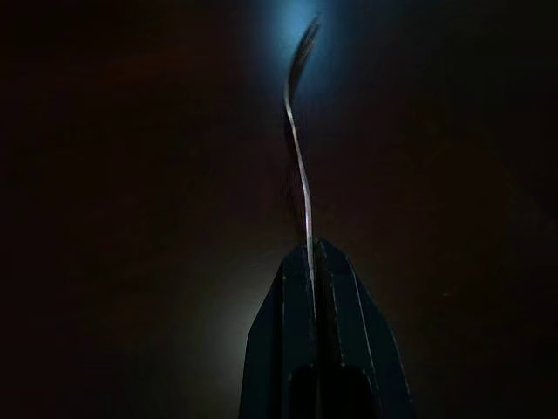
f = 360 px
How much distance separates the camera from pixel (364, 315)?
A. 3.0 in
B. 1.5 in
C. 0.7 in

A. 3.0 in

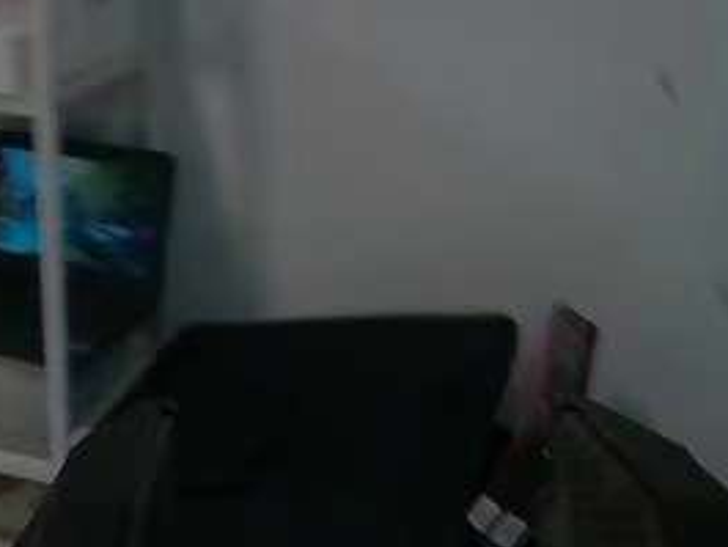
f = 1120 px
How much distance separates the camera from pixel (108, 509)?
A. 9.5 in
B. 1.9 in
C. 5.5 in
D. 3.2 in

D. 3.2 in

